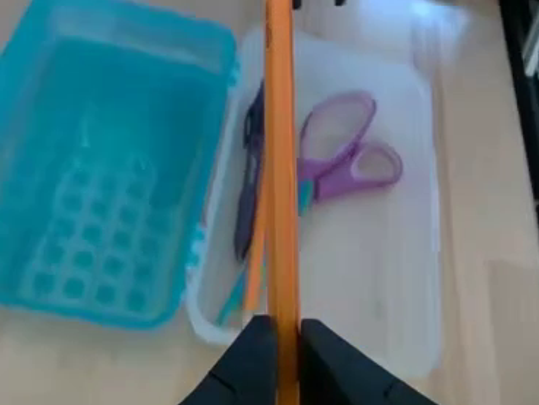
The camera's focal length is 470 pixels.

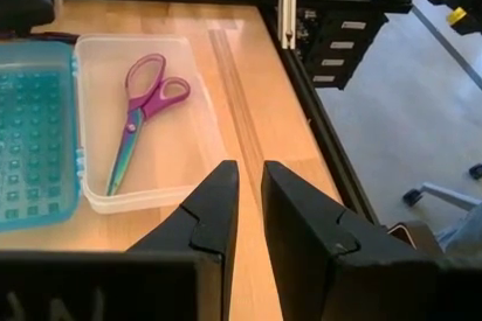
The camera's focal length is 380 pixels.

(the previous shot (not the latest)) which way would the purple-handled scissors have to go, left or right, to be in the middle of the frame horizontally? Left.
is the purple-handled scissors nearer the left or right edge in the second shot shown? Left.
